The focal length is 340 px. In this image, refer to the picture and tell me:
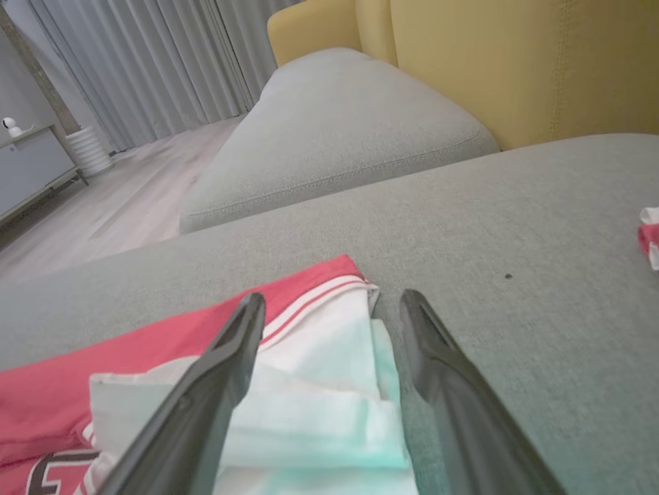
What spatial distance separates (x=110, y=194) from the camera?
2268mm

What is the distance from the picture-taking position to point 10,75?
2582 millimetres

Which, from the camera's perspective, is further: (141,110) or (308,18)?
(141,110)

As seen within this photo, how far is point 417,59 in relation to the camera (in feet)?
3.46

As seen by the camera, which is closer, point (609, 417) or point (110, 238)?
point (609, 417)

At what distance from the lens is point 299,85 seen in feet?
3.86

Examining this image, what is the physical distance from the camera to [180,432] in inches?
2.36

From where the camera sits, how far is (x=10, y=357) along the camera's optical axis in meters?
0.26

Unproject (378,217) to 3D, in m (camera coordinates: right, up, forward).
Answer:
(0.042, 0.025, 0.291)

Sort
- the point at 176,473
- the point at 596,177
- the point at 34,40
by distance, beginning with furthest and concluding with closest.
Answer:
the point at 34,40, the point at 596,177, the point at 176,473

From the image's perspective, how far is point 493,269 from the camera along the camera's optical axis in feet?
0.67

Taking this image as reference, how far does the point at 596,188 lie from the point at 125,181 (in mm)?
2779

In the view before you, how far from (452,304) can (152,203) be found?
1.95 metres

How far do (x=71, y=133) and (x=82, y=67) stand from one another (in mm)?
767

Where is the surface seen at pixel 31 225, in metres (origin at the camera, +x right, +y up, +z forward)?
(-1.976, 0.151, 2.203)

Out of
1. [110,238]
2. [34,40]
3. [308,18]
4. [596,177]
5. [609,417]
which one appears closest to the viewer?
[609,417]

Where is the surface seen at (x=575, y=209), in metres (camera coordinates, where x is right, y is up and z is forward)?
(0.172, 0.027, 0.236)

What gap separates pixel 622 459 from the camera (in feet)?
0.37

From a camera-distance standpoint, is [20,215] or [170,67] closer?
[20,215]

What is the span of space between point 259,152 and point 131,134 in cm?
360.9

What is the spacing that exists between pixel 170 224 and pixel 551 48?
4.788ft

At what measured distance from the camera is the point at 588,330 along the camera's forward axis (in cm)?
15.6

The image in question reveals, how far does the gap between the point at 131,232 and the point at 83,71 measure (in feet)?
8.73
